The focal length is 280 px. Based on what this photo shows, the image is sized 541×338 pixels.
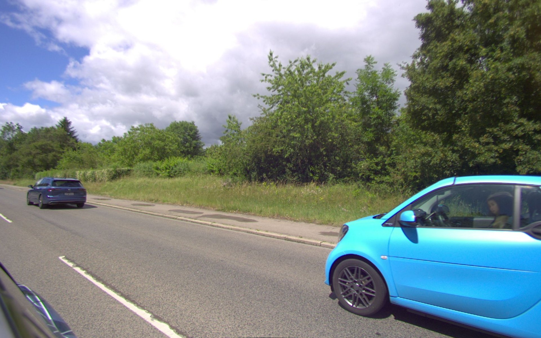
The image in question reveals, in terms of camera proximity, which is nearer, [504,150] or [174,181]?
[504,150]

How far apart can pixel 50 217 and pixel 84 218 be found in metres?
1.54

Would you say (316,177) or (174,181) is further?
(174,181)

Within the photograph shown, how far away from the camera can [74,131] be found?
229 ft

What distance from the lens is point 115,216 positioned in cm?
1114

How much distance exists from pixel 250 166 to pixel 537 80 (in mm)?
15210

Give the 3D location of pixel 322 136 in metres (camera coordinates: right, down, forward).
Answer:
(2.97, -1.65, 14.87)

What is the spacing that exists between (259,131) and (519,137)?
37.4ft

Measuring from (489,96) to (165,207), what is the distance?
43.2 ft

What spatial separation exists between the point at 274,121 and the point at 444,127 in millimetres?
8475

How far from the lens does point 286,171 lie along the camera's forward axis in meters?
16.7

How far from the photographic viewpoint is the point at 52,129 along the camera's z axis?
59.1 m

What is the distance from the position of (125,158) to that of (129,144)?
2.60 m

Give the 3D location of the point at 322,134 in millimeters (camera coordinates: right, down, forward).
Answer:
(2761, -1577, 13746)

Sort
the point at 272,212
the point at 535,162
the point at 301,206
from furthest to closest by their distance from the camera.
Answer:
the point at 301,206
the point at 272,212
the point at 535,162

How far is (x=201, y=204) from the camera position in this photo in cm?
1316

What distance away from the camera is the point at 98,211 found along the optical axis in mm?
12601

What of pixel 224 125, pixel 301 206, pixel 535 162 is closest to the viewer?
pixel 535 162

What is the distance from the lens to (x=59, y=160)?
181 ft

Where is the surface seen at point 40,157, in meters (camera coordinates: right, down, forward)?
(-42.63, -1.95, 53.12)

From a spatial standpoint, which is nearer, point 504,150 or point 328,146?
point 504,150

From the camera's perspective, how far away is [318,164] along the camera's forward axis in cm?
1551

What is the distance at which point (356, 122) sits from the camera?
521 inches
